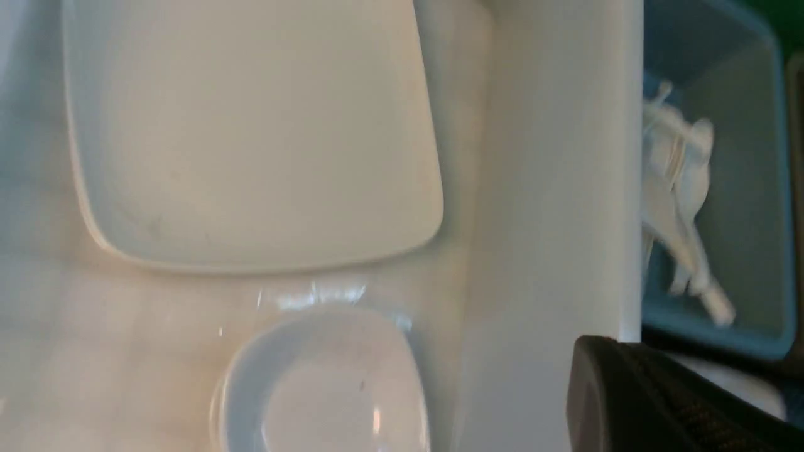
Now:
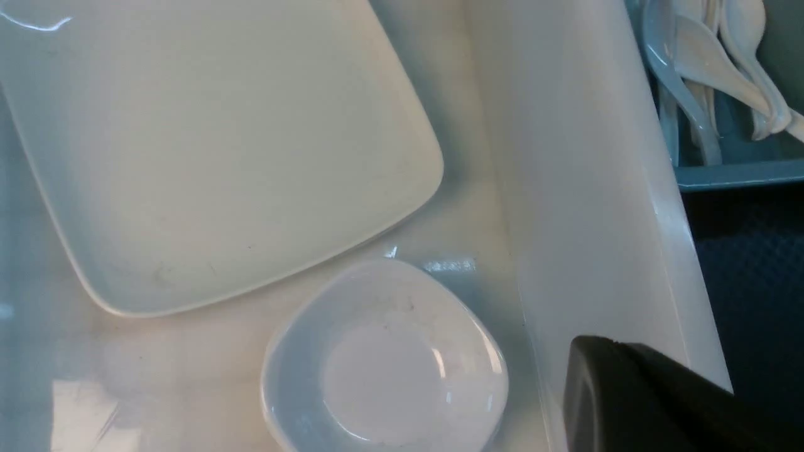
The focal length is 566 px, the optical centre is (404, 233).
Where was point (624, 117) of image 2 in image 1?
[615, 234]
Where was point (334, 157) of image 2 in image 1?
[345, 179]
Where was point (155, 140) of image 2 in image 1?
[187, 103]
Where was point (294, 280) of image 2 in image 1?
[273, 276]
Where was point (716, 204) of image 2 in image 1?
hidden
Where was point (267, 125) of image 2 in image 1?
[294, 128]
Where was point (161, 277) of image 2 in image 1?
[154, 232]
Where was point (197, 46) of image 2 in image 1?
[253, 34]
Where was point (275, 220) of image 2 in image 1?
[276, 216]
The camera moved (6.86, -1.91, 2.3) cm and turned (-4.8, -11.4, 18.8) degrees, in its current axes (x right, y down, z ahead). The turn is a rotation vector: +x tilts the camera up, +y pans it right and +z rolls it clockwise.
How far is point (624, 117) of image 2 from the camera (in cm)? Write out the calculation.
Match in image 1: (615, 234)
Lens distortion: small
With the camera's turn undone = (615, 234) rotated by (4.8, 11.4, -18.8) degrees = (735, 89)
Parallax in x = 735 - 624 = 111 px
Pixels from centre = 735 - 404 = 331 px
Depth = (focal length * move right - pixels from centre * move ahead) / parallax = (566 * 6.86 - 331 * 2.3) / 111 = (3882.76 - 761.3) / 111 = 3121.46 / 111 = 28.1 cm
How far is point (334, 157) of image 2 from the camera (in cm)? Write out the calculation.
Match in image 1: (345, 179)
Lens distortion: small
With the camera's turn undone = (345, 179) rotated by (4.8, 11.4, -18.8) degrees = (434, 135)
Parallax in x = 434 - 334 = 100 px
Pixels from centre = 434 - 404 = 30 px
Depth = (focal length * move right - pixels from centre * move ahead) / parallax = (566 * 6.86 - 30 * 2.3) / 100 = (3882.76 - 69) / 100 = 3813.76 / 100 = 38.1 cm
